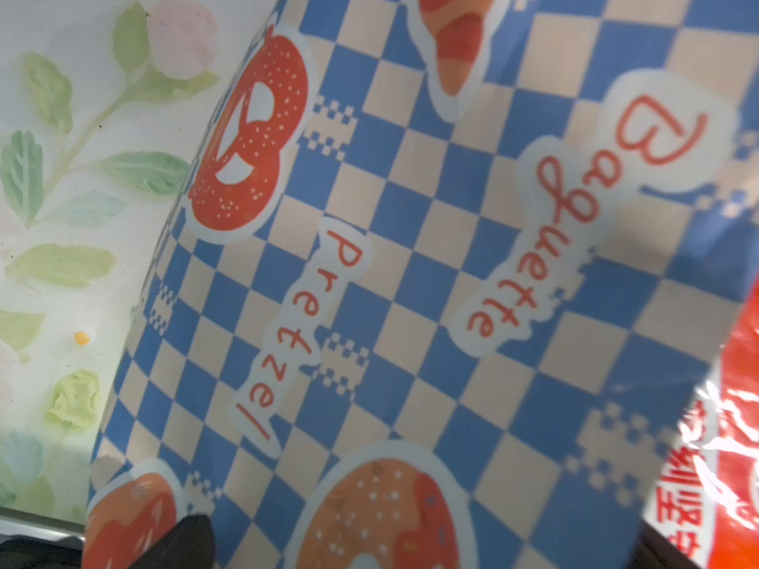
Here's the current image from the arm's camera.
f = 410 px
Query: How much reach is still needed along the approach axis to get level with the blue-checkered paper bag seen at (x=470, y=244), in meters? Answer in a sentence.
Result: Projected onto the approach axis, the distance from the fingertips to the blue-checkered paper bag seen at (x=470, y=244) comes to 0.009 meters.
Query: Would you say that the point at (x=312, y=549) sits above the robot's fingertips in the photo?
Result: No.
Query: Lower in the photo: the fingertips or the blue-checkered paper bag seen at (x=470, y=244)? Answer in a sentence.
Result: In the photo, the fingertips appear lower than the blue-checkered paper bag seen at (x=470, y=244).
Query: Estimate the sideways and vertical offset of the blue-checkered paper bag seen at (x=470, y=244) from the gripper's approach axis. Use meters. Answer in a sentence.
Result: It's 0.011 meters right and 0.060 meters up in the gripper's frame.
